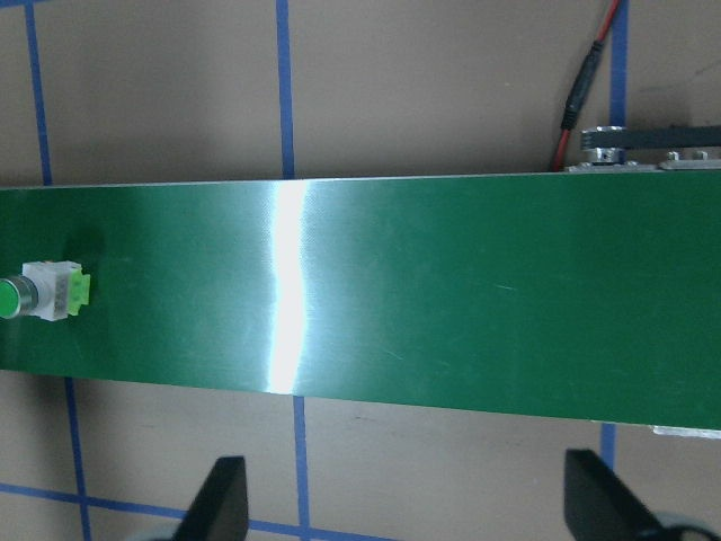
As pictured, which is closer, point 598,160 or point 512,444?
point 598,160

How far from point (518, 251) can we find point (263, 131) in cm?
22.6

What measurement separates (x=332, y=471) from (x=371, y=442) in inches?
1.80

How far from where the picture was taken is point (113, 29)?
43.9 cm

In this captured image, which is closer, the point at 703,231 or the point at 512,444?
the point at 703,231

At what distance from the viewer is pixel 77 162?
46.6 centimetres

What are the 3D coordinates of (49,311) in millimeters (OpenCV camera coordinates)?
(-225, 30, 370)

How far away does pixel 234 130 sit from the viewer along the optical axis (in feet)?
1.39

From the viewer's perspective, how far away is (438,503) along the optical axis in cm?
42.7

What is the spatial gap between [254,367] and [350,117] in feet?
0.66

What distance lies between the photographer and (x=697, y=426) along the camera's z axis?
0.31 meters

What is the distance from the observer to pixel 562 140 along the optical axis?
361 mm

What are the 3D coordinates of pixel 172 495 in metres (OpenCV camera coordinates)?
(-0.182, 0.214, 0.493)

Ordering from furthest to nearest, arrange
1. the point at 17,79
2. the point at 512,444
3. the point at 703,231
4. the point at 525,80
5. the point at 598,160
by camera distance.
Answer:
the point at 17,79
the point at 512,444
the point at 525,80
the point at 598,160
the point at 703,231

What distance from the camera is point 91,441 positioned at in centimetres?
50.8

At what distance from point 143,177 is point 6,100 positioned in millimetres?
158

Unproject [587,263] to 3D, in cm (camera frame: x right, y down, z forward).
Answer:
(13.3, -0.4, 31.2)

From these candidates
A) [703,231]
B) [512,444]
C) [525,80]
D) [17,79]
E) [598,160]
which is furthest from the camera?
[17,79]

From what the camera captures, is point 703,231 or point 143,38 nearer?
point 703,231

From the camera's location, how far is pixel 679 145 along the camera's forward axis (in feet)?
1.03

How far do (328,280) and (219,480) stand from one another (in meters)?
0.23

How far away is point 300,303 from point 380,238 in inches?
2.88

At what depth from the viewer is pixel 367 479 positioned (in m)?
0.44
